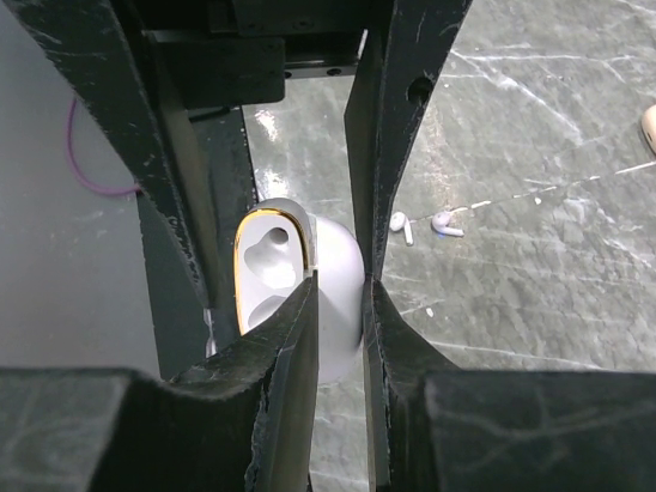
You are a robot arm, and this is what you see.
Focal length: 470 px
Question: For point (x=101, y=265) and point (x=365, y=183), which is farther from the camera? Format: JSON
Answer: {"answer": "point (x=101, y=265)"}

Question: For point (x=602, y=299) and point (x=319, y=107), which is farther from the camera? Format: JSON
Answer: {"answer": "point (x=319, y=107)"}

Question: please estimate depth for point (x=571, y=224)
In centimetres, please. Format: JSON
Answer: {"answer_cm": 41.1}

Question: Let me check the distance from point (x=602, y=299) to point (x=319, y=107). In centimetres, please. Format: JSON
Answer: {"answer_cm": 31.9}

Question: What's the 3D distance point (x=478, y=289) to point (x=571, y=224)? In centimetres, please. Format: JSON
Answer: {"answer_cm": 10.4}

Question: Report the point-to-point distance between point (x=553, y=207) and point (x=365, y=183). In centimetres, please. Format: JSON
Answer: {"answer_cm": 32.1}

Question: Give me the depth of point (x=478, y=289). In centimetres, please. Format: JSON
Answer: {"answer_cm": 41.4}

